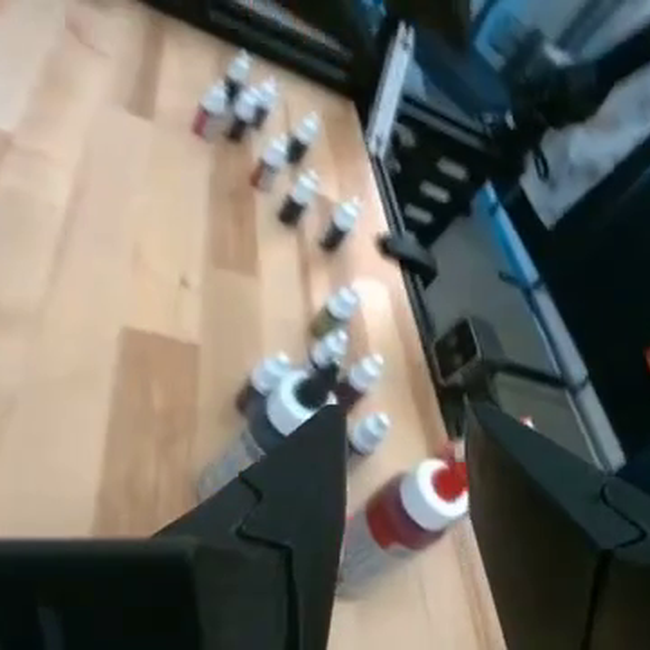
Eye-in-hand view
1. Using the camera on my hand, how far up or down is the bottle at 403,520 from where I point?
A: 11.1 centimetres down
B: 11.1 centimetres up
A
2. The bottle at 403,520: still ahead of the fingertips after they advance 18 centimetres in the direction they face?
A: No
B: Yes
A
